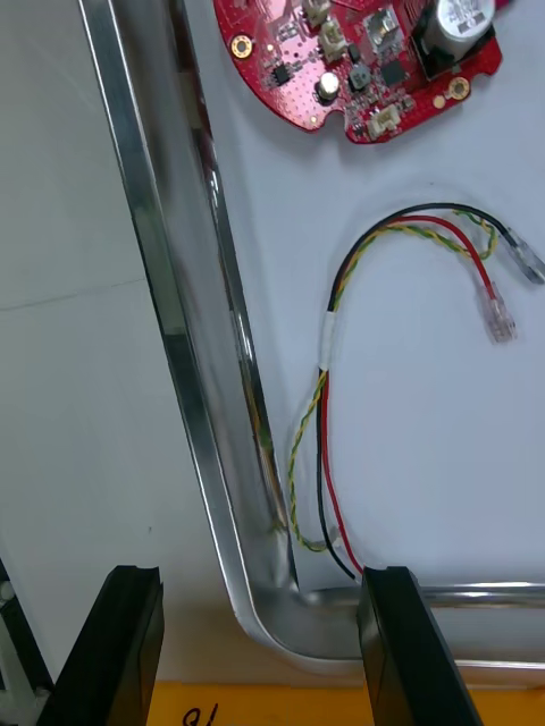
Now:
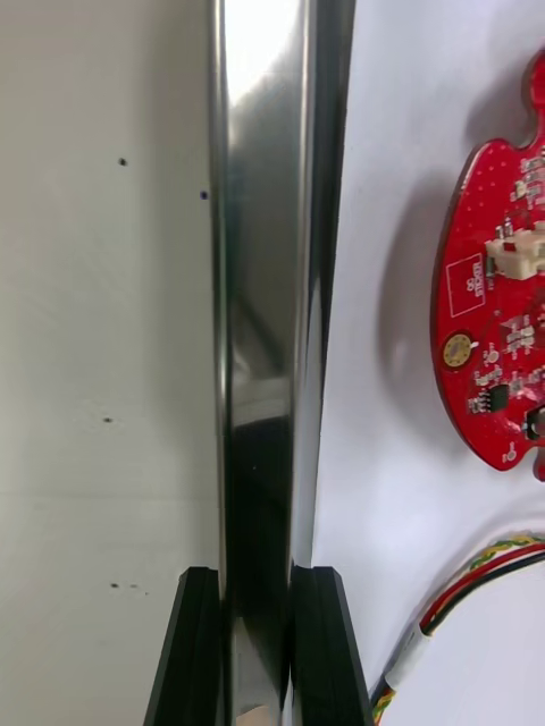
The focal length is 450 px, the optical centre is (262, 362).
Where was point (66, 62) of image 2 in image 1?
out of view
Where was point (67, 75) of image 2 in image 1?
out of view
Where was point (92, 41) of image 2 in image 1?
out of view
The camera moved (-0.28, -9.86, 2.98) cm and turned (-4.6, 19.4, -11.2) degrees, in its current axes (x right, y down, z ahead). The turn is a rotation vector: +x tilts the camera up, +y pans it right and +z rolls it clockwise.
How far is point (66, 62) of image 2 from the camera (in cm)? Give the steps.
In image 1: out of view, so can't triangulate
Estimated depth ≈ 8.9 cm
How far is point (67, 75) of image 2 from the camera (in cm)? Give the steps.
In image 1: out of view, so can't triangulate
Estimated depth ≈ 9.0 cm
